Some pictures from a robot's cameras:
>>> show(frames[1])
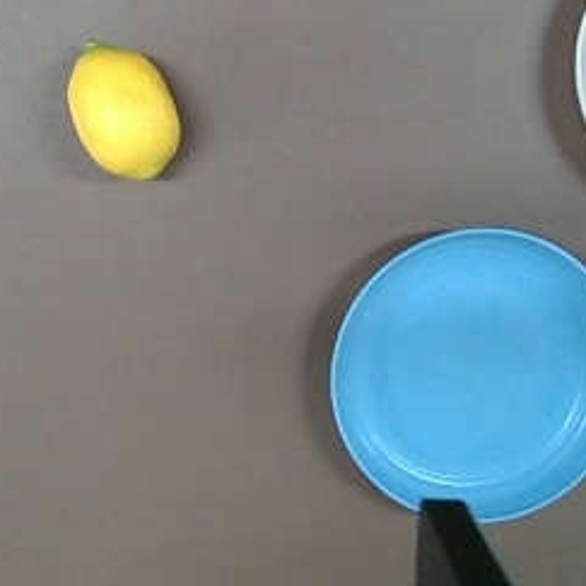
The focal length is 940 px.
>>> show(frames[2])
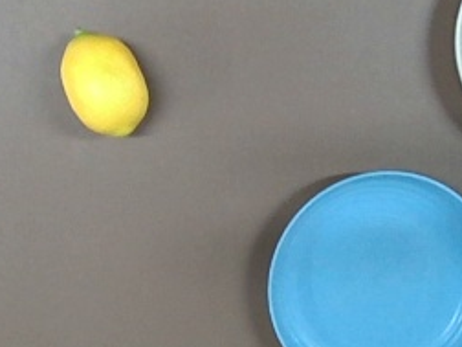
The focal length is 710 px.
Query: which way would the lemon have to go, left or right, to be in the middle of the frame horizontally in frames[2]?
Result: right
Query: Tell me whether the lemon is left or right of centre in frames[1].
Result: left
